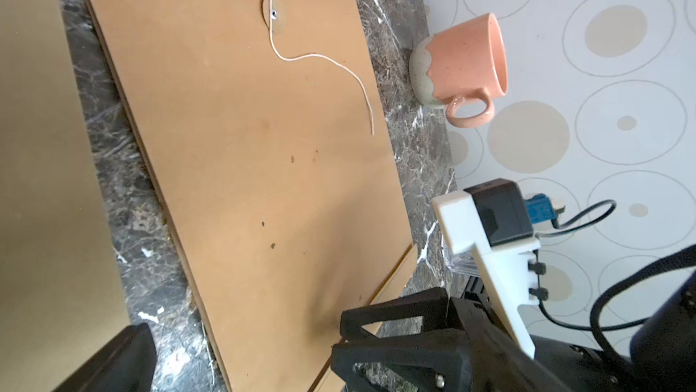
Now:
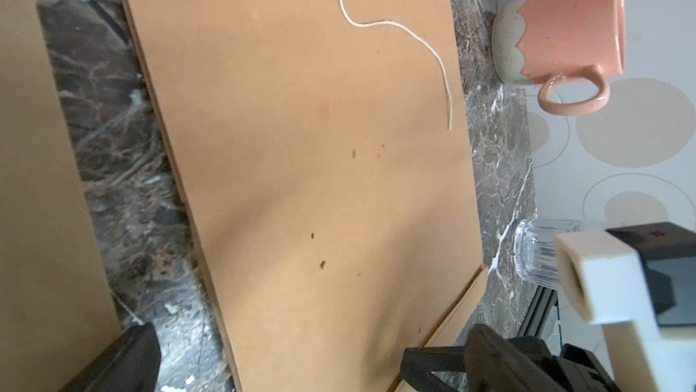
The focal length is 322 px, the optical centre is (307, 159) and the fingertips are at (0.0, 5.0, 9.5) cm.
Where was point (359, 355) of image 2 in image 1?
[305, 314]
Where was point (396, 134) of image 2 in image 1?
[327, 141]
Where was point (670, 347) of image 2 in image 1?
[498, 256]
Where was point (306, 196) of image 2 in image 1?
[255, 194]
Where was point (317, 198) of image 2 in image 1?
[265, 192]
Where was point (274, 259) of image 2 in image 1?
[233, 242]
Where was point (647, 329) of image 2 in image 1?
[483, 247]
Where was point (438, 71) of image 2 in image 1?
[358, 89]
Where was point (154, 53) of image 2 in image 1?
[133, 96]
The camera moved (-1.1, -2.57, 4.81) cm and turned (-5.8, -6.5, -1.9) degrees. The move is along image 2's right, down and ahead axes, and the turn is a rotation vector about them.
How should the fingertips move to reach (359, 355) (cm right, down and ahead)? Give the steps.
Match in image 1: (305, 314)
Lens distortion: small
With the camera's turn undone = (305, 314) rotated by (5.8, 6.5, 1.9) degrees = (337, 277)
Parallax in y = 277 - 355 = -78 px
Pixels from centre = 277 - 159 = 118 px
Depth = (focal length * move down - pixels from centre * move ahead) / parallax = (322 * (-2.57) - 118 * 4.81) / (-78) = (-827.54 - 567.58) / (-78) = -1395.12 / (-78) = 17.9 cm
Right of the camera ~ 2.9 cm
Down from the camera ~ 10.2 cm
From the fingertips = (right, down, depth) - fingertips = (2.9, 10.2, 17.9) - (0.0, 5.0, 9.5) = (2.9, 5.2, 8.4) cm
If I closed now, would that point be between the fingertips? no
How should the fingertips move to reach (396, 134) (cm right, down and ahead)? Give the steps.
Match in image 1: (327, 141)
Lens distortion: small
With the camera's turn undone = (327, 141) rotated by (5.8, 6.5, 1.9) degrees = (366, 109)
Parallax in x = 366 - 396 = -30 px
Pixels from centre = 366 - 307 = 59 px
Depth = (focal length * move right - pixels from centre * move ahead) / parallax = (322 * (-1.1) - 59 * 4.81) / (-30) = (-354.2 - 283.79) / (-30) = -637.99 / (-30) = 21.3 cm
Right of the camera = (x - centre x) * depth / focal length = (396 - 307) * 21.3 / 322 = 5.9 cm
Down from the camera = (y - centre y) * depth / focal length = (134 - 159) * 21.3 / 322 = -1.7 cm
From the fingertips = (right, down, depth) - fingertips = (5.9, -1.7, 21.3) - (0.0, 5.0, 9.5) = (5.9, -6.7, 11.8) cm
If I closed now, would that point be between the fingertips? no
